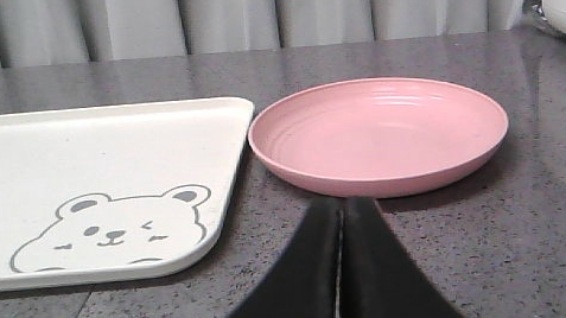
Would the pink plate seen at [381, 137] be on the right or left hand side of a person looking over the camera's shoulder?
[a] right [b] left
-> [a]
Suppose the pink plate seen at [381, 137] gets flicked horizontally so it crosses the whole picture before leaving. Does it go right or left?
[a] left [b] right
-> [a]
